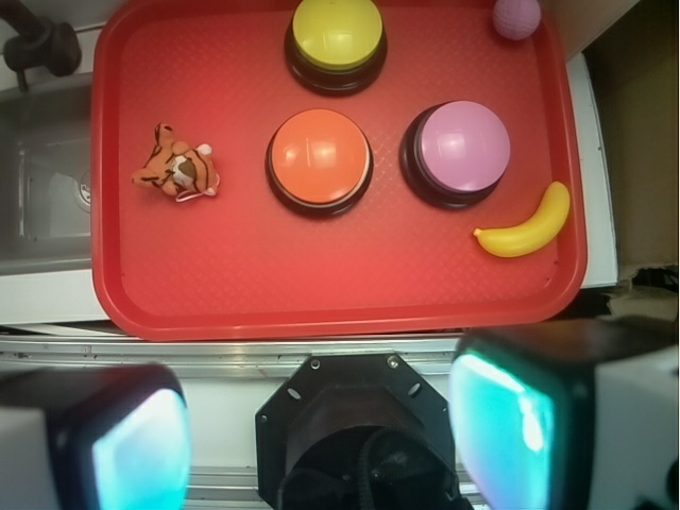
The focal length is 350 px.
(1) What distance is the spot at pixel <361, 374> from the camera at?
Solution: The camera is separated from the spot at pixel <361, 374> by 26.8cm.
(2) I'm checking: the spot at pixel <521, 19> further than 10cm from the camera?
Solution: yes
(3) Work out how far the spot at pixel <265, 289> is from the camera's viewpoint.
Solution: In this image, the depth of the spot at pixel <265, 289> is roughly 28.8cm.
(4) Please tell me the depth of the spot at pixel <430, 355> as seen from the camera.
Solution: The z-distance from the camera to the spot at pixel <430, 355> is 28.1cm.
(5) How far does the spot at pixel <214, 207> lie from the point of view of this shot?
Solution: The spot at pixel <214, 207> appears at a camera distance of 29.0cm.
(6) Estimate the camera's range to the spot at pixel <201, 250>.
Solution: In this image, the depth of the spot at pixel <201, 250> is roughly 28.9cm.
